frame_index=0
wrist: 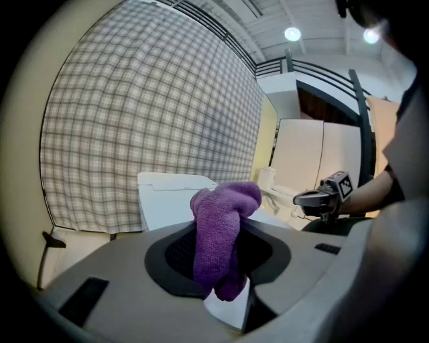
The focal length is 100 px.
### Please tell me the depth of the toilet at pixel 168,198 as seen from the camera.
From the look of it, the toilet at pixel 168,198 is 29.0 centimeters from the camera.

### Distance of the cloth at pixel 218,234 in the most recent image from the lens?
The cloth at pixel 218,234 in the most recent image has a depth from the camera of 8.1 centimeters.

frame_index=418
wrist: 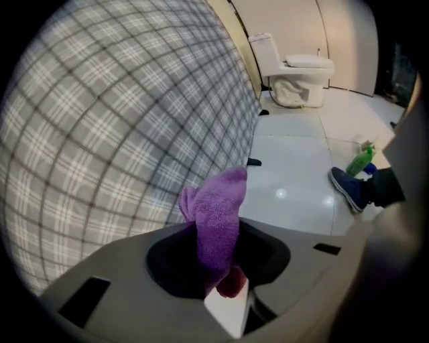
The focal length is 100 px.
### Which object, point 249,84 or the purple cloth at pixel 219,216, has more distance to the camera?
In terms of distance to the camera, between point 249,84 and the purple cloth at pixel 219,216 the larger belongs to point 249,84.

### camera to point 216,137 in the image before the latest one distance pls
The distance from the camera to point 216,137 in the image before the latest one is 83.0 centimeters.

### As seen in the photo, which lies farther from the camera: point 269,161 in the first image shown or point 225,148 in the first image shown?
Comparing point 225,148 in the first image shown and point 269,161 in the first image shown, the more distant object is point 269,161 in the first image shown.

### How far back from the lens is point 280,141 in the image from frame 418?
Along the camera's viewing axis, point 280,141 in the image from frame 418 is 65.4 centimeters out.

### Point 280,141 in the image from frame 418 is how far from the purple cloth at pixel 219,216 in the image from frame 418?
The actual distance between the purple cloth at pixel 219,216 in the image from frame 418 and point 280,141 in the image from frame 418 is close to 78.9 centimeters.

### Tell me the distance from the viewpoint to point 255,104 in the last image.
From the lens, point 255,104 in the last image is about 73.5 centimeters away.

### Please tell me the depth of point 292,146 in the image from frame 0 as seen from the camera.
From the lens, point 292,146 in the image from frame 0 is about 168.0 centimeters away.

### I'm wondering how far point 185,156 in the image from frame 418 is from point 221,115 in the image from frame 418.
The direct distance between point 221,115 in the image from frame 418 and point 185,156 in the image from frame 418 works out to 25.1 centimeters.

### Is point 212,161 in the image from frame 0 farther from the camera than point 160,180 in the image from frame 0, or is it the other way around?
Between point 160,180 in the image from frame 0 and point 212,161 in the image from frame 0, the one that lies farther from the camera is point 212,161 in the image from frame 0.

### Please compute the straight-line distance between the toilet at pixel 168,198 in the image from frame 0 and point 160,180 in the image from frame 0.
A string stretched from the toilet at pixel 168,198 in the image from frame 0 to point 160,180 in the image from frame 0 would measure 15.7 centimeters.

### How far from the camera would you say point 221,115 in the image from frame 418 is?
The photo places point 221,115 in the image from frame 418 at a depth of 38.7 centimeters.

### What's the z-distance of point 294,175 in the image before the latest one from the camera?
The photo places point 294,175 in the image before the latest one at a depth of 159.1 centimeters.

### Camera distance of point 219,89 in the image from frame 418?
Relative to the camera, point 219,89 in the image from frame 418 sits at a depth of 35.1 centimeters.

